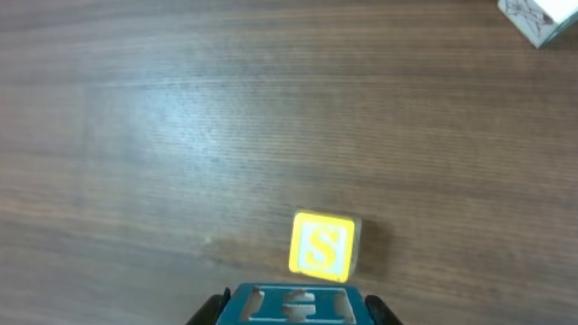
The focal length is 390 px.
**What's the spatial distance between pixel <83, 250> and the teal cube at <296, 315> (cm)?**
23 cm

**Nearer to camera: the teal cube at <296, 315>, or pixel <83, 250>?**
The teal cube at <296, 315>

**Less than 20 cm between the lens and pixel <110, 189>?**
Nope

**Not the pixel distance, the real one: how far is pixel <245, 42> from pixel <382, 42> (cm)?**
8 cm

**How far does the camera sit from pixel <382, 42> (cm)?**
22 cm

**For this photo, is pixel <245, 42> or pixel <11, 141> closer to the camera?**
Pixel <245, 42>

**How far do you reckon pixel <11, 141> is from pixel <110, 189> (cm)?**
10 cm

